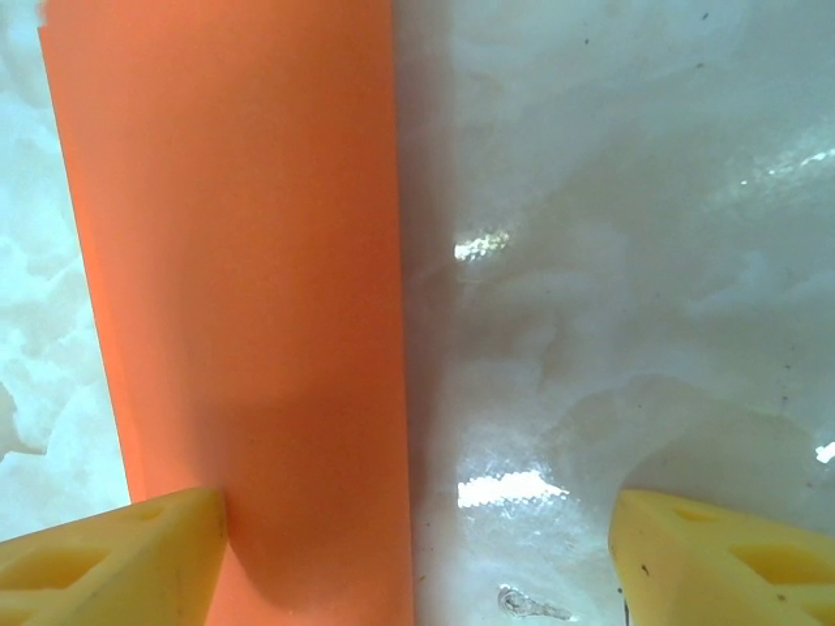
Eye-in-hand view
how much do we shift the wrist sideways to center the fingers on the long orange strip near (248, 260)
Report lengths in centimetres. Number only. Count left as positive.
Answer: 2.8
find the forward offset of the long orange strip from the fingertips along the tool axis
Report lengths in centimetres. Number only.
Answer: 1.1
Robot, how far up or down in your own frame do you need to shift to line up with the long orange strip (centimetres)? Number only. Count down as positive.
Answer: -4.5
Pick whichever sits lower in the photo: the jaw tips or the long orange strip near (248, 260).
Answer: the jaw tips
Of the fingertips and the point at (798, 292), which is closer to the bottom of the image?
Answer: the fingertips
